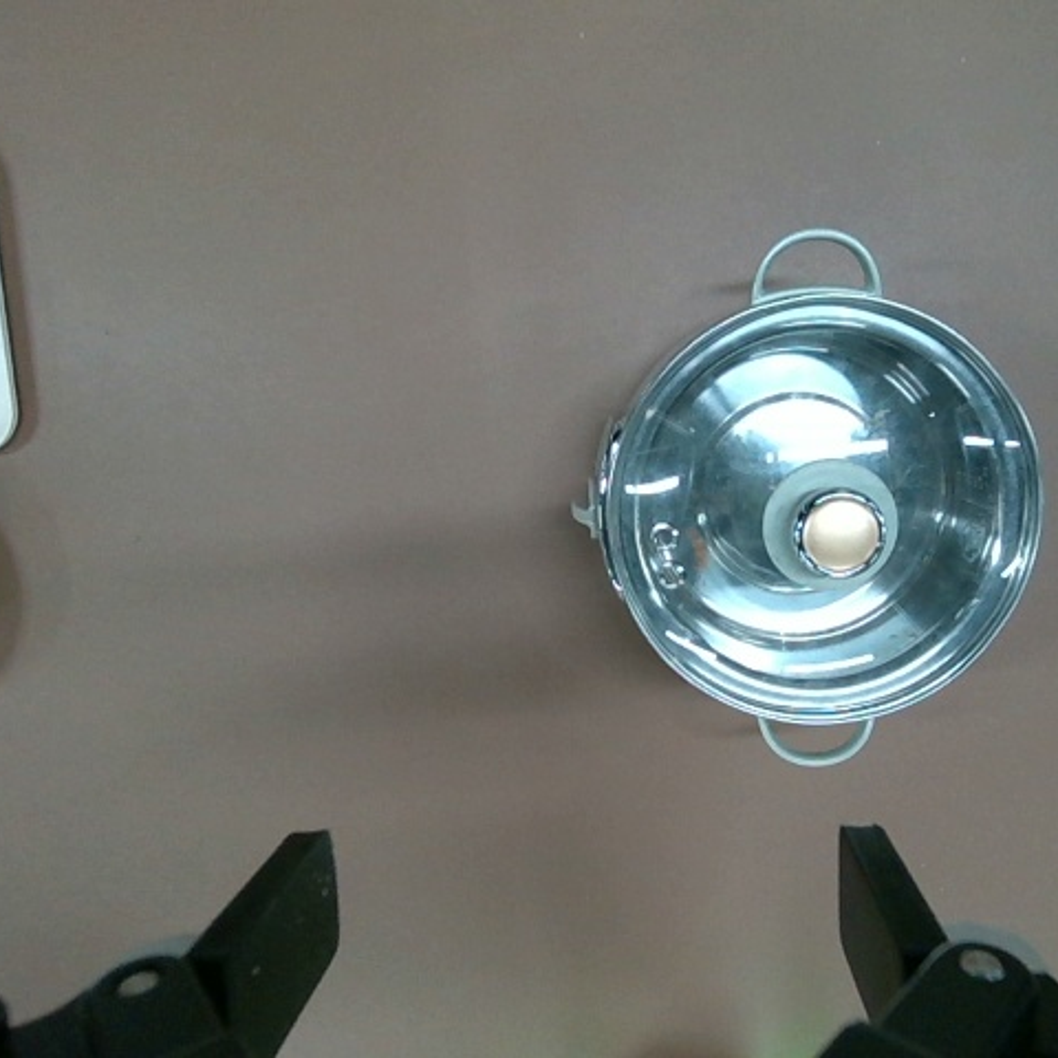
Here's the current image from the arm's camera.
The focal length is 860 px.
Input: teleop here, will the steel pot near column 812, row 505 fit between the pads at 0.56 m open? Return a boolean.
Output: True
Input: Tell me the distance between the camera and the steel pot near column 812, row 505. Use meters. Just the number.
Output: 0.427
